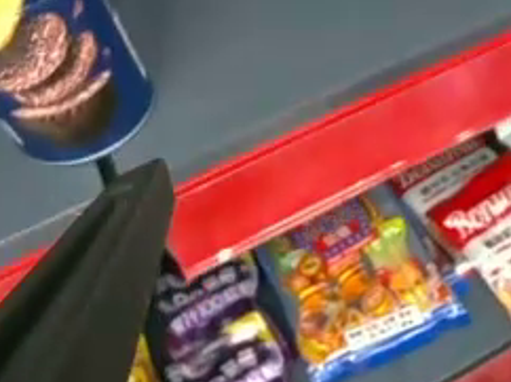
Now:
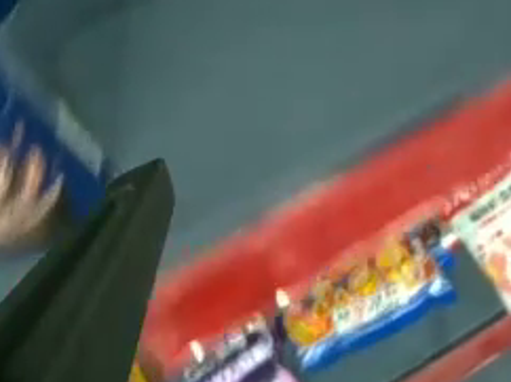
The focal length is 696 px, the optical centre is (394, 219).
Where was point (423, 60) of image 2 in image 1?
[449, 5]
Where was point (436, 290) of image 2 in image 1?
[449, 312]
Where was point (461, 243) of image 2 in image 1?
[475, 270]
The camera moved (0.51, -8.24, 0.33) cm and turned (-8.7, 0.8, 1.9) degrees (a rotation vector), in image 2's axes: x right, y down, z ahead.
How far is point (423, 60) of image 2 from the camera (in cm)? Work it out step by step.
Match in image 1: (449, 5)
Lens distortion: small
With the camera's turn undone = (449, 5) rotated by (8.7, -0.8, -1.9) degrees = (433, -119)
Disparity in y = -119 - 60 = -179 px
Pixels from centre = -119 - 219 = -338 px
Depth = (focal length * move down - pixels from centre * move ahead) / disparity = (696 * (-8.24) - (-338) * 0.33) / (-179) = (-5735.04 - (-111.54)) / (-179) = -5623.5 / (-179) = 31.4 cm
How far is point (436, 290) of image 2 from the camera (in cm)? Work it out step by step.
Match in image 1: (449, 312)
Lens distortion: small
With the camera's turn undone = (449, 312) rotated by (8.7, -0.8, -1.9) degrees = (440, 204)
Disparity in y = 204 - 290 = -86 px
Pixels from centre = 204 - 219 = -15 px
Depth = (focal length * move down - pixels from centre * move ahead) / disparity = (696 * (-8.24) - (-15) * 0.33) / (-86) = (-5735.04 - (-4.95)) / (-86) = -5730.09 / (-86) = 66.6 cm
